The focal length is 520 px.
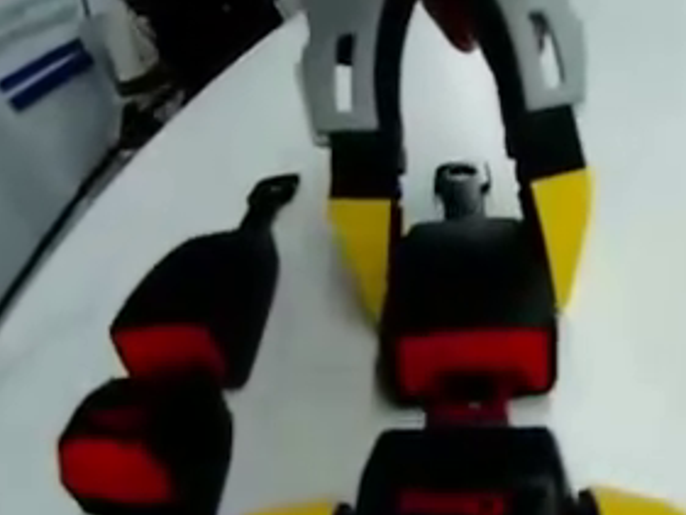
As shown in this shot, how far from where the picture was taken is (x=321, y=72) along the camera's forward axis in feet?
0.54

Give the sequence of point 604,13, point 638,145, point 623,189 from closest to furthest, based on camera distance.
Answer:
point 623,189 < point 638,145 < point 604,13

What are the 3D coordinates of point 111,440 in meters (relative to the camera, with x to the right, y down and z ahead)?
(-0.068, 0.050, 0.130)

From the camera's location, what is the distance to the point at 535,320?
0.430 feet

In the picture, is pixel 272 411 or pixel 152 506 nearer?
pixel 152 506

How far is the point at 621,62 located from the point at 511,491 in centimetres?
42.6

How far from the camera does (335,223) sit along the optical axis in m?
0.17

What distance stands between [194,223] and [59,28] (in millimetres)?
1937

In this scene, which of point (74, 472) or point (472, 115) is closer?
point (74, 472)

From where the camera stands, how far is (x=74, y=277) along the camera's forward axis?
27.7 cm

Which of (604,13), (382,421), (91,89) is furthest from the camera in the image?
(91,89)

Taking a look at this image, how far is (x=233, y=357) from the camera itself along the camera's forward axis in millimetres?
170

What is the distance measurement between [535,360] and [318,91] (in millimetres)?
110

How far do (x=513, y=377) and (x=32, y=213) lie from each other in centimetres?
34.2

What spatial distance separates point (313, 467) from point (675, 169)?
9.22 inches

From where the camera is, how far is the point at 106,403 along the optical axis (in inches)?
5.64

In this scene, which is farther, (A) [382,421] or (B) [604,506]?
(A) [382,421]

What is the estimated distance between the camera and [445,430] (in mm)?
121

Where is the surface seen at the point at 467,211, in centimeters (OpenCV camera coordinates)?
(5.1, -1.9, 20.7)

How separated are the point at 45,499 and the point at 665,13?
31.30 inches

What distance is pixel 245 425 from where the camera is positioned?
0.16m

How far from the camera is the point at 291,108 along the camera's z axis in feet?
1.39

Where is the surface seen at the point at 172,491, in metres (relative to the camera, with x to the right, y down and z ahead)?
(-0.048, 0.061, 0.123)
